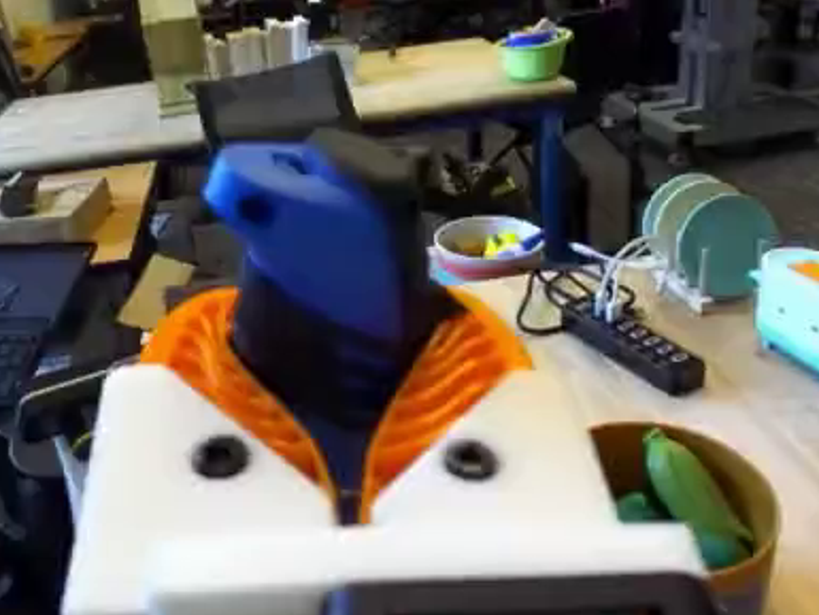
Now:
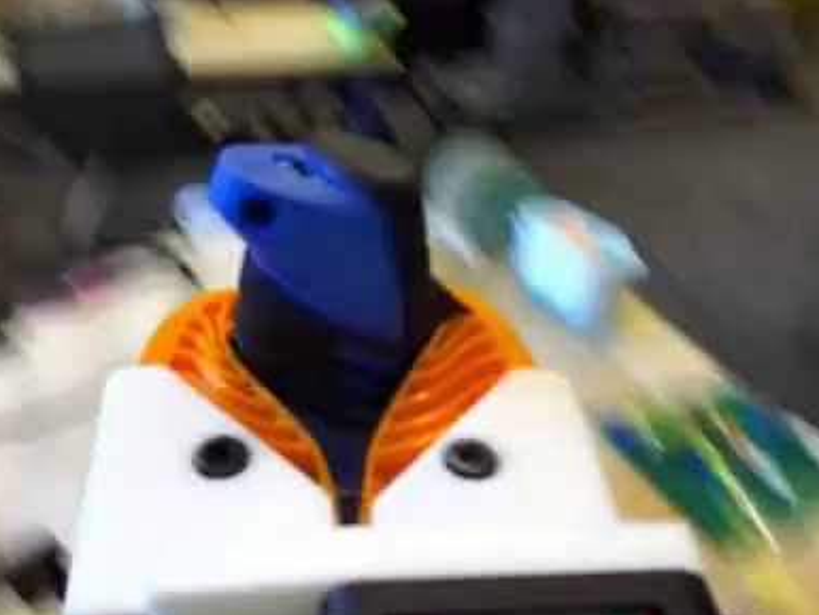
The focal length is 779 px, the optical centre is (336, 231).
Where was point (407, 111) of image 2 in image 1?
[594, 146]
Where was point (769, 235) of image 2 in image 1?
out of view
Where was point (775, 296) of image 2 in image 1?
out of view
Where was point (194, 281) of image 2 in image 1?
hidden
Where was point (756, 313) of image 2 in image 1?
out of view
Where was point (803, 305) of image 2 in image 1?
out of view
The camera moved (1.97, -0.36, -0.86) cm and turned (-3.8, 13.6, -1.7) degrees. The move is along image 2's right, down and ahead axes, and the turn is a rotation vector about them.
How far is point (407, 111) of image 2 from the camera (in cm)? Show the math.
Match in image 1: (594, 146)
Lens distortion: small
Without the rotation = (594, 146) rotated by (3.8, -13.6, 1.7) degrees = (405, 103)
Parallax in y = 103 - 111 = -8 px, too small to triangulate
Depth by eye ≈ 341.8 cm
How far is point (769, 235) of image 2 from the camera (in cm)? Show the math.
Match in image 1: out of view, so can't triangulate
Depth by eye ≈ 263.7 cm
